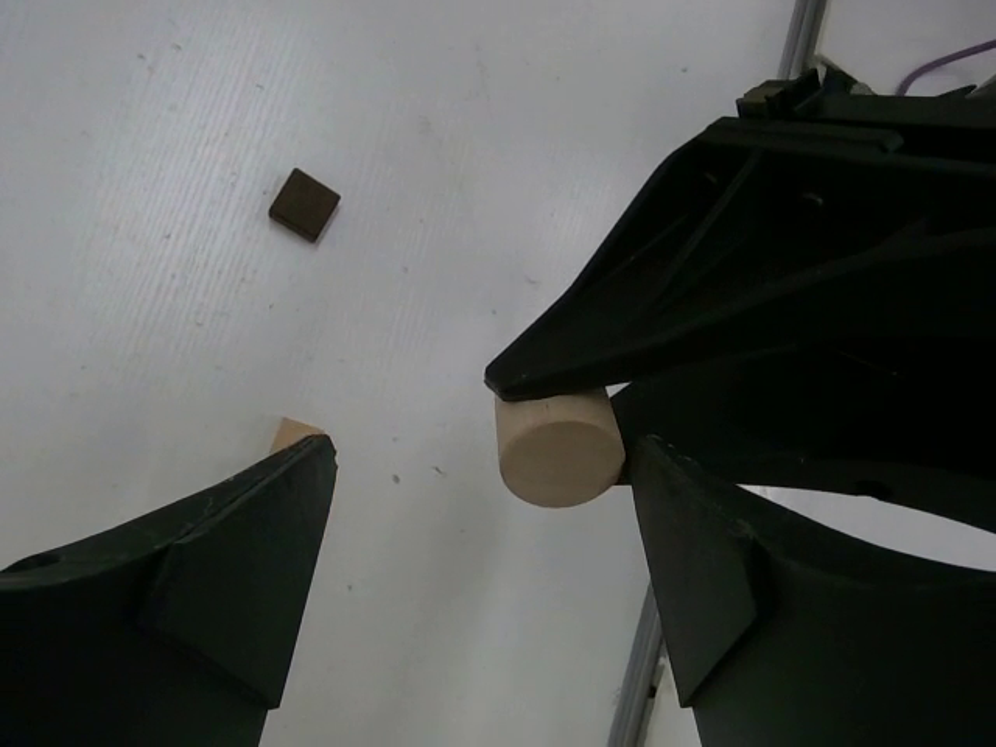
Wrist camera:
- Is the tan oblong block @ (562,455)'s center x pixel coordinate greater than the dark block @ (305,203)'s?
- Yes.
- To move the dark block @ (305,203) onto the spot of the tan oblong block @ (562,455) by the shortest path, which way does it go in the image, right or left?
- Right.
- Assuming the tan oblong block @ (562,455) and the dark block @ (305,203) were identical in real size, which would cover fewer pixels, the dark block @ (305,203) or the tan oblong block @ (562,455)?
- The dark block.
- Moving straight from the camera at a steady speed, which of the tan oblong block @ (562,455) or the dark block @ (305,203) would be reached sooner?
- The tan oblong block.
